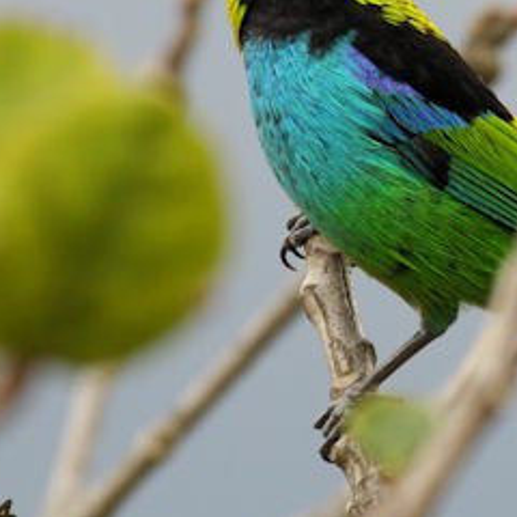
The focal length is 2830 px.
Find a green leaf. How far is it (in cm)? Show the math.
Pixel: (82, 203)
Edges: (35, 31), (126, 354)
Size in pixels = sqrt((126 - 35)**2 + (354 - 31)**2) = 336 px
True size ~ 5.1 cm
Distance from the camera = focal length * true size / size in pixels = 2830 * 5.1 / 336 = 43.0 cm
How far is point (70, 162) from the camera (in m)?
0.421
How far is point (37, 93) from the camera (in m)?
0.433
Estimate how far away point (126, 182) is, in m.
0.423
